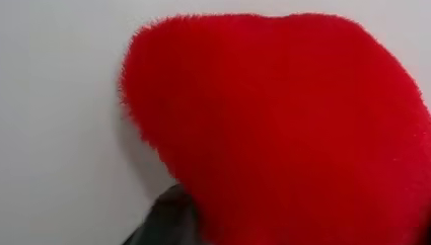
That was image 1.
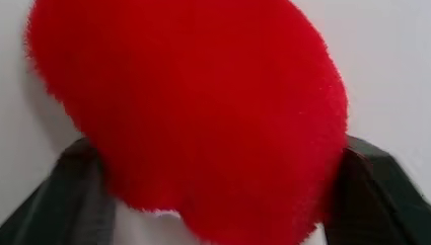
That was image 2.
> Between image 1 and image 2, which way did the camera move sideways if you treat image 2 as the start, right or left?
left
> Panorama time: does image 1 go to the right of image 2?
no
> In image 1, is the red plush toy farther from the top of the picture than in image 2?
yes
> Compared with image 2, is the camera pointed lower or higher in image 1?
higher
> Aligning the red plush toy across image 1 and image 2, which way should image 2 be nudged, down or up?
down
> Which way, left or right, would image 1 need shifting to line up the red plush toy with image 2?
left
